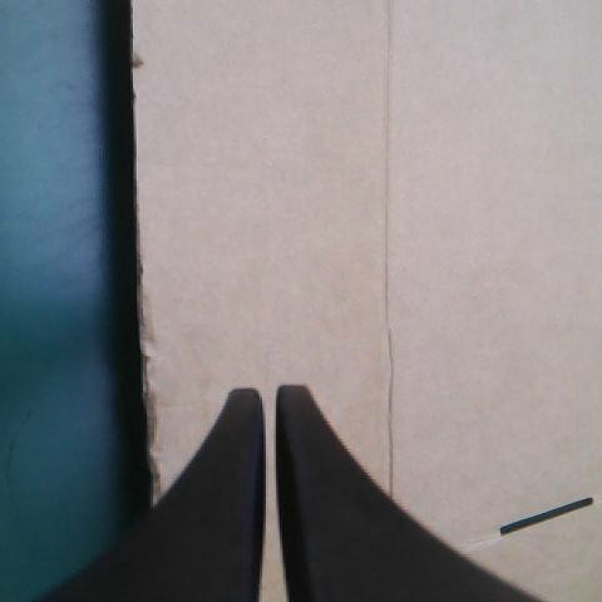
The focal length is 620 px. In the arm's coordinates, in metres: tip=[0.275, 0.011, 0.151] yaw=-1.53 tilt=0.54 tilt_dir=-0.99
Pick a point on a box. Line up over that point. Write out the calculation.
Box: pixel (394, 227)
Where the gripper would land: (151, 353)
Error right in the image ≈ 0.097 m
Error up in the image ≈ 0.035 m
Image right, in the arm's axes = (cos(yaw), sin(yaw)) = (cos(-1.53), sin(-1.53)) = (0.041, -0.999)
Image up, in the arm's axes = (-sin(yaw), cos(yaw)) = (0.999, 0.041)
Move = error right × image right + error up × image up = 0.097 × (0.041, -0.999) + 0.035 × (0.999, 0.041) = (0.039, -0.095) m
Target = tip + move = (0.275, 0.011) + (0.039, -0.095) = (0.314, -0.084) m
Length of the move = √(0.039² + (-0.095)²) = 0.103 m
Already lined up (within 0.02 m)? 0.103 ≥ 0.02, so no
